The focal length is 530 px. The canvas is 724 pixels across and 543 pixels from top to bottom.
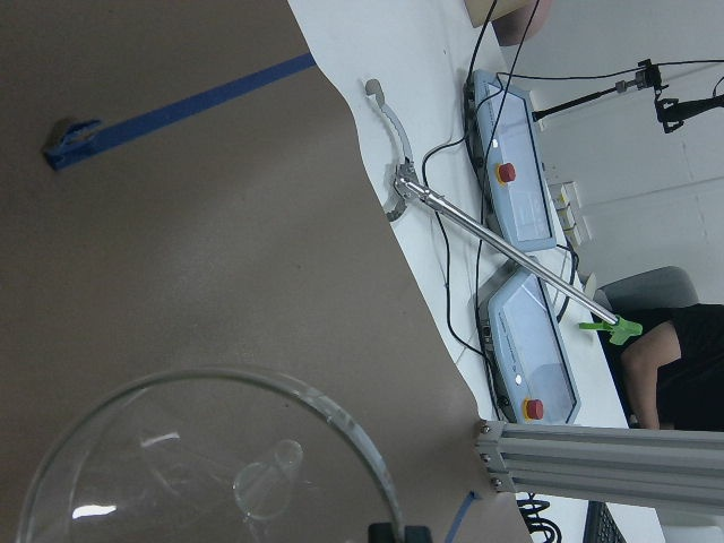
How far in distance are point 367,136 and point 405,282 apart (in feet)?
0.80

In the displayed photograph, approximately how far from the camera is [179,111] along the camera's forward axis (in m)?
0.31

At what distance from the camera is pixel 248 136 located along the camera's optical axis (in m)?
0.34

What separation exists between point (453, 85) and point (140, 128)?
631 millimetres

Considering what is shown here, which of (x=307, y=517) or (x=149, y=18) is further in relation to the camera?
(x=149, y=18)

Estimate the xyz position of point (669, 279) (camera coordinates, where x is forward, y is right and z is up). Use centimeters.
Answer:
(154.6, 90.2, -1.6)

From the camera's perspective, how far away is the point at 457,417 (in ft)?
1.60

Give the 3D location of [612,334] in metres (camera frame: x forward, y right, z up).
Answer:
(1.086, 0.516, -0.123)

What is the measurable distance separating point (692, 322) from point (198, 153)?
4.832ft

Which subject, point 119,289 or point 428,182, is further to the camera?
point 428,182

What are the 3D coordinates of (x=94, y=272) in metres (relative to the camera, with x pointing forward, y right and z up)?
(0.255, -0.130, 0.001)

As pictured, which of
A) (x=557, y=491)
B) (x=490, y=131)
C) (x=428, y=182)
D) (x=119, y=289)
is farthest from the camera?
(x=490, y=131)

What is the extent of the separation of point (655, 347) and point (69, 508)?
4.902 feet

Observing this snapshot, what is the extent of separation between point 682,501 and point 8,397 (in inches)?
18.03

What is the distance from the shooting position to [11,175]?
0.23 metres

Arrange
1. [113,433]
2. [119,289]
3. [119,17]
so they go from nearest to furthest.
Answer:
1. [113,433]
2. [119,289]
3. [119,17]

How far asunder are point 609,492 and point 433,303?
306 mm

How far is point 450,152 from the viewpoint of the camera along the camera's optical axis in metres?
0.78

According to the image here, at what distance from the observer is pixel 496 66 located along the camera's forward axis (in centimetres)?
96.1

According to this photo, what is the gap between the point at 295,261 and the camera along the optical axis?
1.180 ft

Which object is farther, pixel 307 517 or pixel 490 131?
pixel 490 131

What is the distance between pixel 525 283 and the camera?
2.768 feet

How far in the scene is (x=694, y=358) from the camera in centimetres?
136.1
